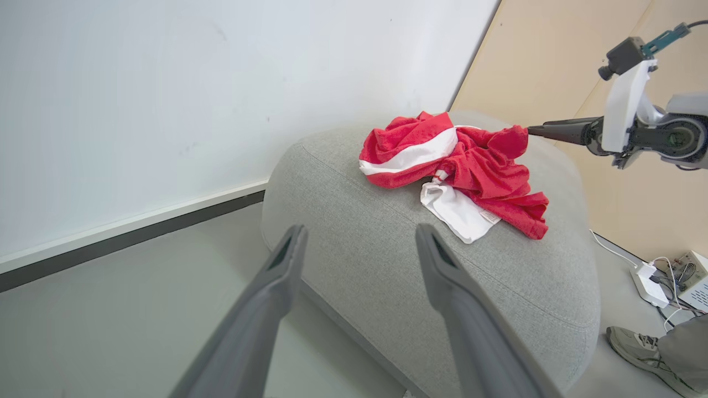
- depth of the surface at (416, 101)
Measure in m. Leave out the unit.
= 1.263
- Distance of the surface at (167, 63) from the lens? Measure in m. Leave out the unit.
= 0.445
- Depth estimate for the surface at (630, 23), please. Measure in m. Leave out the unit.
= 0.936
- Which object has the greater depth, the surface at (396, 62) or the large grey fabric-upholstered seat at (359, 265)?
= surface at (396, 62)
